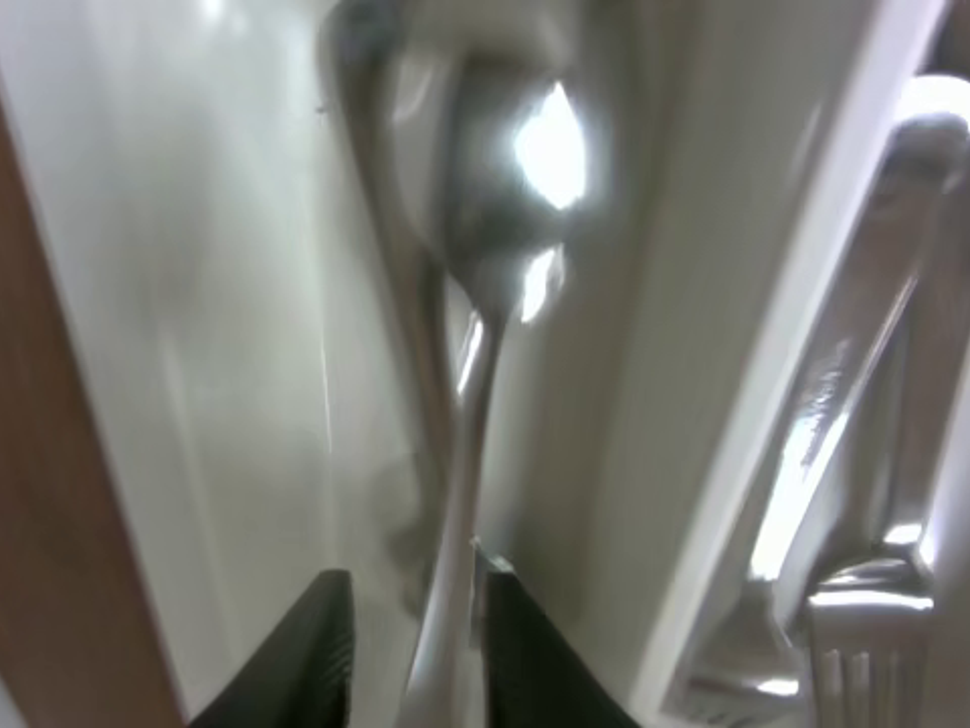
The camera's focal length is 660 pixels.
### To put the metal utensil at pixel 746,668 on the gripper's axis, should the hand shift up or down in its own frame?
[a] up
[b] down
b

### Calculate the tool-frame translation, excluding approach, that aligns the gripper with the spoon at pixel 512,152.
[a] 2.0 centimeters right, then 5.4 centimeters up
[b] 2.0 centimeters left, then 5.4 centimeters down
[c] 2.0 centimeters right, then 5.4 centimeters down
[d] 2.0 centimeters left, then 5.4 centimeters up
a

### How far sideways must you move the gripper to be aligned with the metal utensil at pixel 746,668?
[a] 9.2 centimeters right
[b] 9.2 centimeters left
a

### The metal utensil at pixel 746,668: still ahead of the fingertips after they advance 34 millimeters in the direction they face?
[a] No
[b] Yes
b

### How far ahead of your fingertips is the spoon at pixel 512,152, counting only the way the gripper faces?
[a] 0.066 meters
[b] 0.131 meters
a

